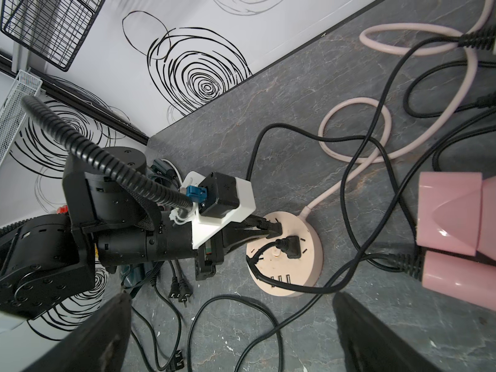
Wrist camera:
Question: Suppose a person claims the plug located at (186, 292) is farther from the lens than the blue connector. Is that person wrong or right?
Answer: right

Question: Using a heat-style depth colormap where near is light and far is dark, would the plug or the blue connector be the darker patch? Answer the blue connector or the plug.
Answer: the plug

